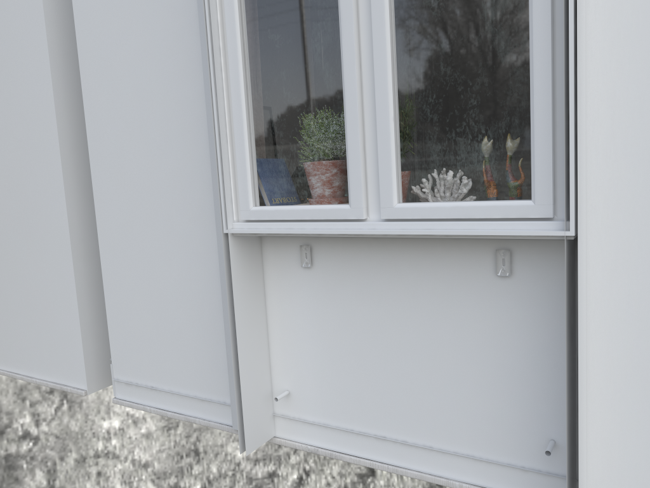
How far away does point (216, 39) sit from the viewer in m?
1.82

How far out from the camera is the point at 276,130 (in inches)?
70.6

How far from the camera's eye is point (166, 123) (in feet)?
7.21

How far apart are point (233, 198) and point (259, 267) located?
0.91 ft

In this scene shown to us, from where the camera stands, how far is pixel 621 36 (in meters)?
1.35

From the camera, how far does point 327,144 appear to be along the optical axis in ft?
5.59

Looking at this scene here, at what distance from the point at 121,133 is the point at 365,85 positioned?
1204 millimetres

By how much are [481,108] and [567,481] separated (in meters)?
0.97

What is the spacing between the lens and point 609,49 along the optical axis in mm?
1360

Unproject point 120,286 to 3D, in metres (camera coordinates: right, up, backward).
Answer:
(-0.90, -0.20, -2.48)

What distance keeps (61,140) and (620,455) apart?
2486mm

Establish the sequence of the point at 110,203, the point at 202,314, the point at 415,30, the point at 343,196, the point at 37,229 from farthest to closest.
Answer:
the point at 37,229
the point at 110,203
the point at 202,314
the point at 343,196
the point at 415,30

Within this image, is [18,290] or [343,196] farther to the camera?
[18,290]

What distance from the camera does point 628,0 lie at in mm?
1327

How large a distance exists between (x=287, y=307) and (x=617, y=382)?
1057 millimetres

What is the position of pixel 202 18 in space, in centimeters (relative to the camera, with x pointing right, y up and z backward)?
(-43, 79, -200)

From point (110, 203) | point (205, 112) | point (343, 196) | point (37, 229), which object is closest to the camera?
point (343, 196)

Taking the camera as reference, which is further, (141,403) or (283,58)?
(141,403)

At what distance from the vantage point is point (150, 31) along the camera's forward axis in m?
2.18

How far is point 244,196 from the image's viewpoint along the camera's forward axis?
1.87 m

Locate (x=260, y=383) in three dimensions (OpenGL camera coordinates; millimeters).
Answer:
(-234, -512, -2041)

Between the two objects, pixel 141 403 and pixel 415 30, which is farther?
pixel 141 403

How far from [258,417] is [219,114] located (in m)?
1.07
